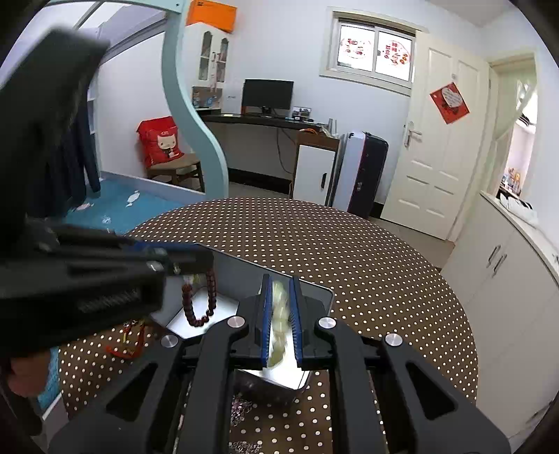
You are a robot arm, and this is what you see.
**Question:** Which one is more distant from the lens: pixel <314, 125> or pixel <306, 110>? Use a full sentence.
**Answer:** When pixel <314, 125> and pixel <306, 110> are compared by camera distance, the farther is pixel <306, 110>.

**Question:** What's the camera depth reading for pixel <380, 108>? Use a full sentence.
**Answer:** Measured from the camera, pixel <380, 108> is 1.62 metres away.

**Question:** Report the depth value at pixel <195, 195>. Use a full sentence.
**Answer:** The photo places pixel <195, 195> at a depth of 0.87 metres.

